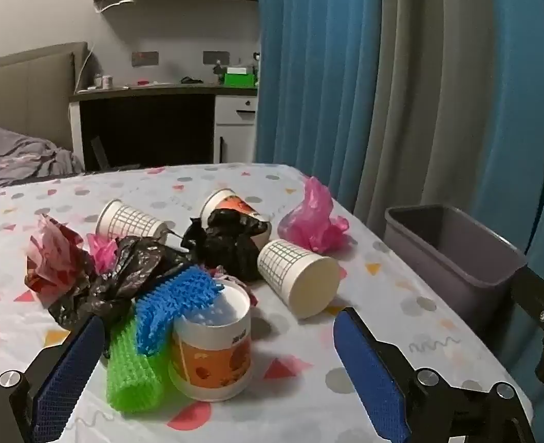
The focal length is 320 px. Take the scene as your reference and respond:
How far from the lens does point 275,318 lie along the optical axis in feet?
1.040

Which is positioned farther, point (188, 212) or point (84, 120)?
point (84, 120)

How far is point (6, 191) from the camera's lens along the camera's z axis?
522 mm

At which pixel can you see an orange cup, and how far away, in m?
(215, 350), 0.195 m

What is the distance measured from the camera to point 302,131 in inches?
42.22

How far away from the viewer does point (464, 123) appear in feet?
1.688

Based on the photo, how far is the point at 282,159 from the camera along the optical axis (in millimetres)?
1262

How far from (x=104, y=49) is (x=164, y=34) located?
1.284 ft

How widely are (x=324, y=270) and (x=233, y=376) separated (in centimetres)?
14.3

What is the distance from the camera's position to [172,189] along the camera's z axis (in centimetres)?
60.0

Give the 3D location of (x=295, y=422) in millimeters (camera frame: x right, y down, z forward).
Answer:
(24, 155, 208)

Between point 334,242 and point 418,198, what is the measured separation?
0.328 metres

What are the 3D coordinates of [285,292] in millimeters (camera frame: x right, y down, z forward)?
(14, 68, 298)

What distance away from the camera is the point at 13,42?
3.995 ft

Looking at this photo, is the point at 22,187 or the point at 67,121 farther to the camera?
the point at 67,121

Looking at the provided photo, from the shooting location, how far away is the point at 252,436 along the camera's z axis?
0.193 metres

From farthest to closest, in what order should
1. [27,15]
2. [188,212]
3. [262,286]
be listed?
1. [27,15]
2. [188,212]
3. [262,286]

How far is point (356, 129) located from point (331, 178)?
180 mm
